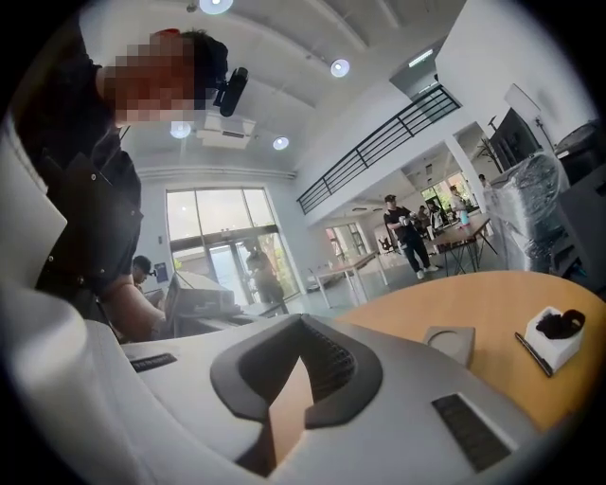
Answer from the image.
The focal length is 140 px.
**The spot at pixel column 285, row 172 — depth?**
21.9 feet

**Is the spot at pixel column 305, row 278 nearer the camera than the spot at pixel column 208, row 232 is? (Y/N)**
N

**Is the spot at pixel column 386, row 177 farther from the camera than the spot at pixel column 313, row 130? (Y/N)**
N

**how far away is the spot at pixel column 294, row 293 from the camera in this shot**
19.2 feet

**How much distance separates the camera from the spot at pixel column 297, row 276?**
19.3 feet

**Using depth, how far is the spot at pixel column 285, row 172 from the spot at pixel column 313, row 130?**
7.9 feet

